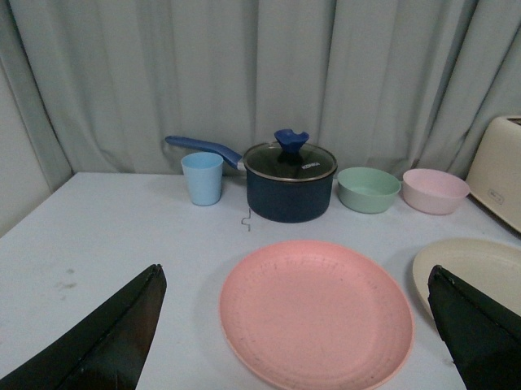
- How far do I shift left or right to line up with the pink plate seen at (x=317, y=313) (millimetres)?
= right 64
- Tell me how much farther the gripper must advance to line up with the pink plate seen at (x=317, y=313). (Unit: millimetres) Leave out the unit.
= 210
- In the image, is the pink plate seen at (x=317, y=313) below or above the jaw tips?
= below
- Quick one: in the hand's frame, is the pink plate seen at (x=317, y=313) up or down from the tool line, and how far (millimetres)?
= down 265
